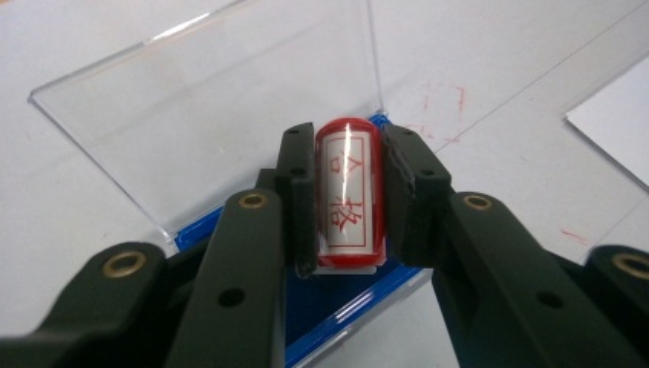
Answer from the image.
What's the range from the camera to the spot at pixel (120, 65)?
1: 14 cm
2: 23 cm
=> 2
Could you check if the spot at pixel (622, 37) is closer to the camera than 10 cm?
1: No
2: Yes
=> 1
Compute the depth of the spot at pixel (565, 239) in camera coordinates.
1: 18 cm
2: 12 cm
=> 1
